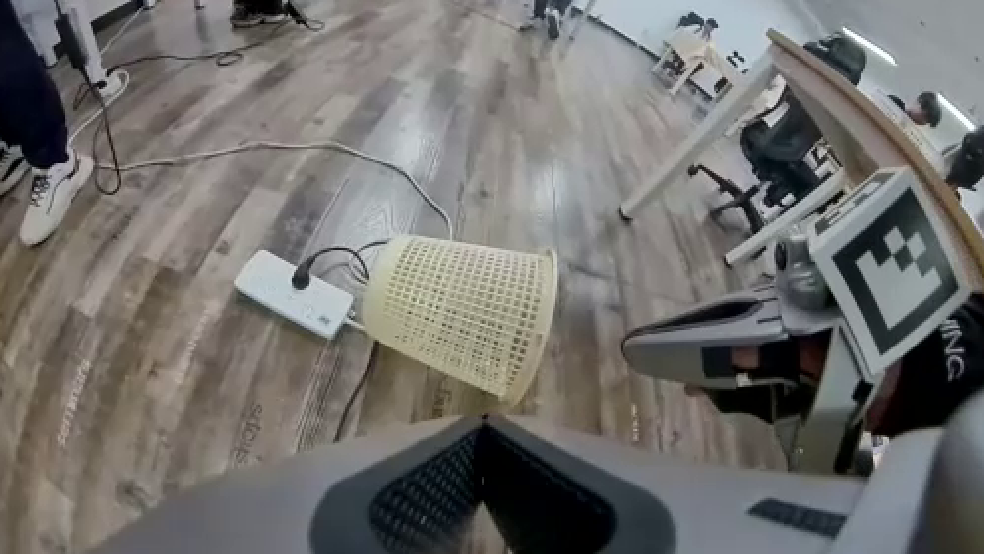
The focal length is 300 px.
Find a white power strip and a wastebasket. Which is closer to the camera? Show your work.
White power strip: at (288, 292), depth ≈ 49.4 cm
Wastebasket: at (459, 310), depth ≈ 40.3 cm
Depths: 40.3 < 49.4
Closer: wastebasket
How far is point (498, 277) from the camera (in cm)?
41.1
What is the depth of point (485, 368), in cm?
40.7
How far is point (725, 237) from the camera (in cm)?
133.9
